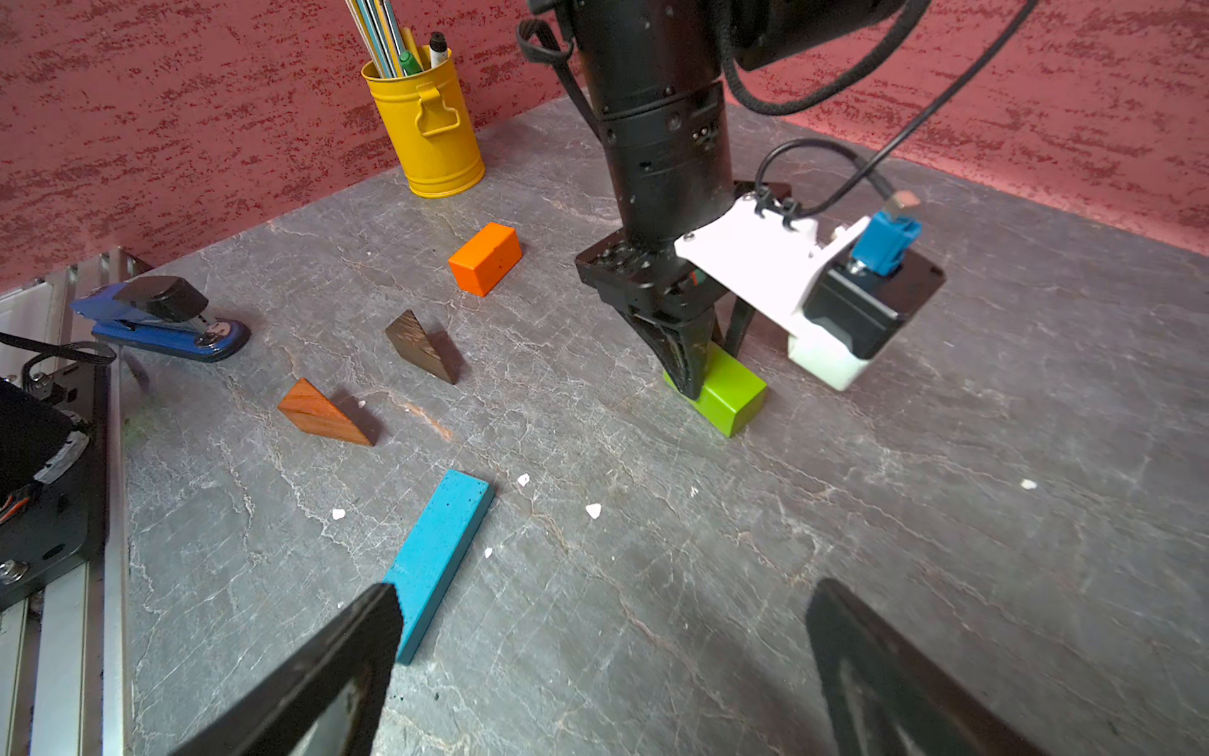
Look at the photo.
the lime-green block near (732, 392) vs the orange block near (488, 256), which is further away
That would be the orange block.
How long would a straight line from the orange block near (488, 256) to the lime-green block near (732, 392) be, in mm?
Straight line: 232 millimeters.
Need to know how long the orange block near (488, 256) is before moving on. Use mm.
Estimated 67 millimeters.
